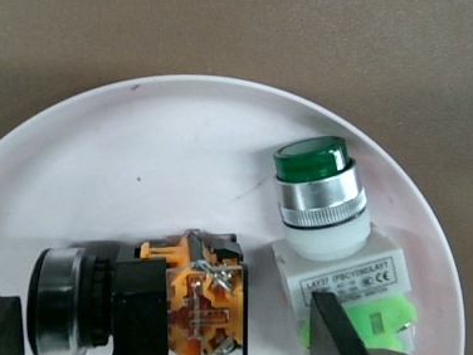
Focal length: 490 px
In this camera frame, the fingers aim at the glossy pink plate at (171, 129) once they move up.
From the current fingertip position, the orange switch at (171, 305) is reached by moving 0.2 cm right, 0.7 cm up and 1.4 cm back.
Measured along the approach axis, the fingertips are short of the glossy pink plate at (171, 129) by 0.6 cm.
